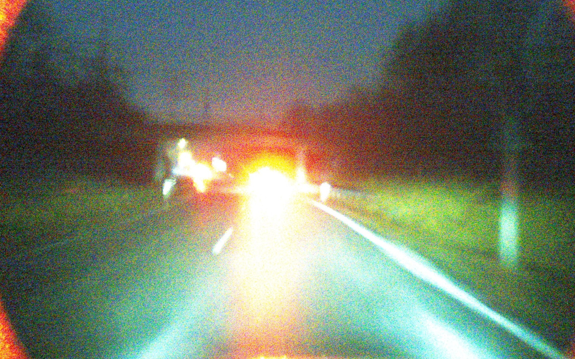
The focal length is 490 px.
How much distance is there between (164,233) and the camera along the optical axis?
44.2 ft

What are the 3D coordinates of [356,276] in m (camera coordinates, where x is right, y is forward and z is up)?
(1.07, 7.50, -1.41)

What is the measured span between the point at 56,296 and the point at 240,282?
7.95ft

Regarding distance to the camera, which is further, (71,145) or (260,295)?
(71,145)

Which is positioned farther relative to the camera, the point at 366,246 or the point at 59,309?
the point at 366,246

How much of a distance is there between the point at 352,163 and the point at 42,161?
3008 centimetres

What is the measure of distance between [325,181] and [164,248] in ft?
67.9

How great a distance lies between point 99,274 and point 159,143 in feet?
137

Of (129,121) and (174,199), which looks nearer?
(174,199)

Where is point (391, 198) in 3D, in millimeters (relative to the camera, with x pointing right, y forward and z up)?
(5185, 24239, -912)

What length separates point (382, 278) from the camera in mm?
7388

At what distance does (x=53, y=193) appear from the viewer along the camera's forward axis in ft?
65.5

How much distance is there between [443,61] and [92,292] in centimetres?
2022

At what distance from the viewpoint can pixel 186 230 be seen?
1389 cm

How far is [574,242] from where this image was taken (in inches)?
407

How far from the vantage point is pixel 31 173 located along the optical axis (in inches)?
833

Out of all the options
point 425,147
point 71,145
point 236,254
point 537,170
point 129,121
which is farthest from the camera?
point 129,121

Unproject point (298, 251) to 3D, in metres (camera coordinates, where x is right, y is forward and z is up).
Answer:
(0.22, 9.94, -1.41)

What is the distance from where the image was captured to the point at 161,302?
20.0 feet

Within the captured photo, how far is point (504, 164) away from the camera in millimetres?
18367

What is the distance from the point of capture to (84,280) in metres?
7.36

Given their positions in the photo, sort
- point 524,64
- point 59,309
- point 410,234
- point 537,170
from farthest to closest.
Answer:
point 524,64 > point 537,170 > point 410,234 > point 59,309

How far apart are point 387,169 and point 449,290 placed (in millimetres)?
26077
